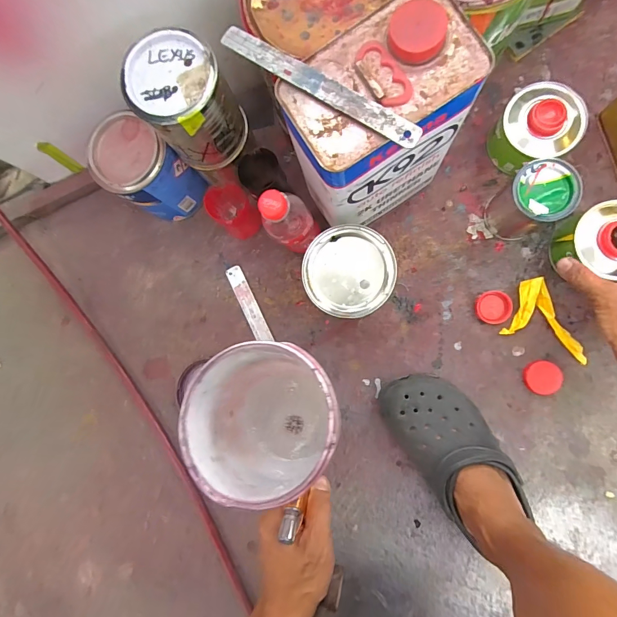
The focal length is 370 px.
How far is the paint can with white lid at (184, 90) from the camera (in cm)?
42.0
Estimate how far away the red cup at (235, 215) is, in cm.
52.5
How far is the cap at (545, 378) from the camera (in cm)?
50.5
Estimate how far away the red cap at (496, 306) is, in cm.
51.4
